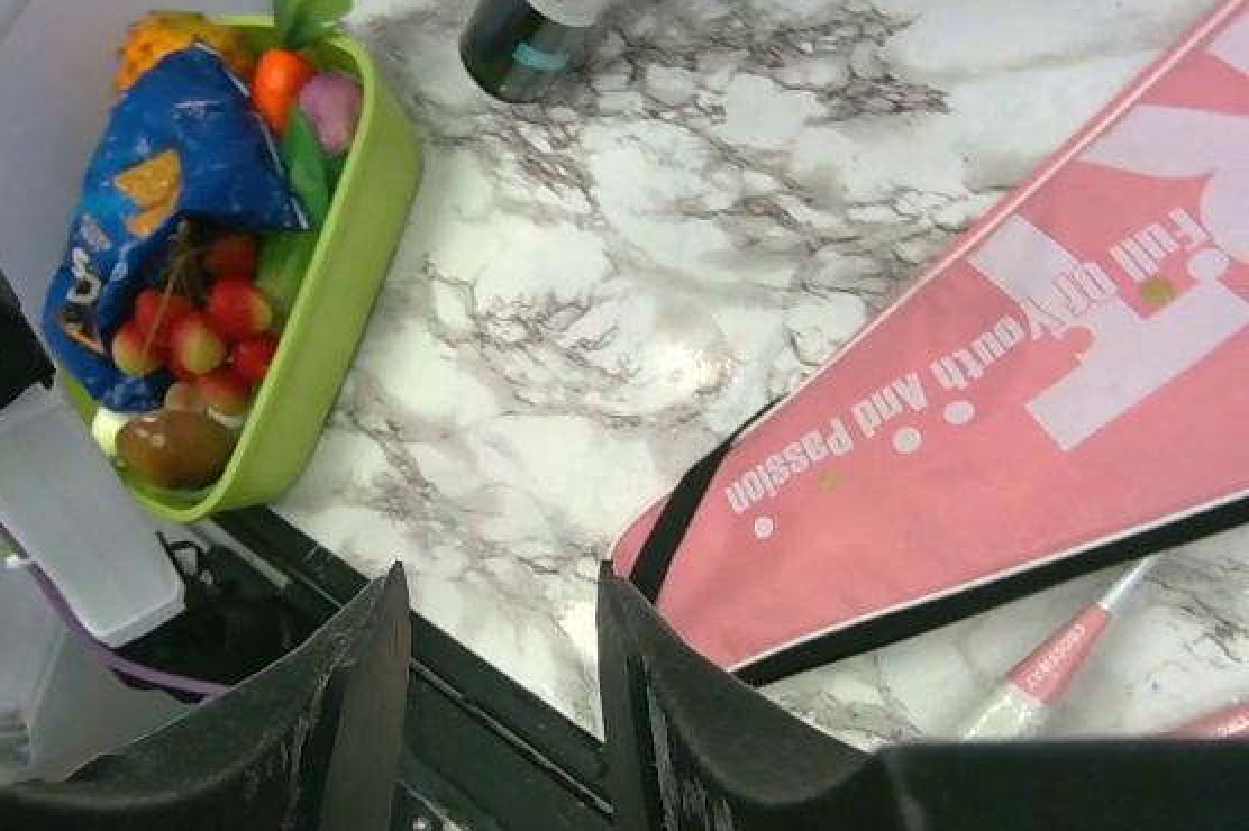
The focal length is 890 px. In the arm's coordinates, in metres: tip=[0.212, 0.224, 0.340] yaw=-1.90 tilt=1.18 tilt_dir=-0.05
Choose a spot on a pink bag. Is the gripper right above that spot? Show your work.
Pink bag: at (1032, 425)
Where the gripper would land: (892, 647)
Gap right in the picture ≈ 0.067 m
Gap up in the picture ≈ 0.087 m
Picture right, in the arm's axes = (cos(yaw), sin(yaw)) = (cos(-1.90), sin(-1.90)) = (-0.323, -0.946)
Picture up, in the arm's axes = (-sin(yaw), cos(yaw)) = (0.946, -0.323)
Move = gap right × picture right + gap up × picture up = 0.067 × (-0.323, -0.946) + 0.087 × (0.946, -0.323) = (0.061, -0.091) m
New position = tip + move = (0.212, 0.224) + (0.061, -0.091) = (0.273, 0.133) m
Distance to move = √(0.061² + (-0.091)²) = 0.110 m
Lined up (within 0.02 m)? 0.110 ≥ 0.02, so no
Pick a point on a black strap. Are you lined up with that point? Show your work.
Black strap: at (652, 564)
Where the gripper would land: (892, 647)
Gap right in the picture ≈ -0.114 m
Gap up in the picture ≈ 0.046 m
Picture right, in the arm's axes = (cos(yaw), sin(yaw)) = (cos(-1.90), sin(-1.90)) = (-0.323, -0.946)
Picture up, in the arm's axes = (-sin(yaw), cos(yaw)) = (0.946, -0.323)
Move = gap right × picture right + gap up × picture up = -0.114 × (-0.323, -0.946) + 0.046 × (0.946, -0.323) = (0.080, 0.093) m
New position = tip + move = (0.212, 0.224) + (0.080, 0.093) = (0.292, 0.317) m
Distance to move = √(0.080² + 0.093²) = 0.123 m
Lined up (within 0.02 m)? 0.123 ≥ 0.02, so no
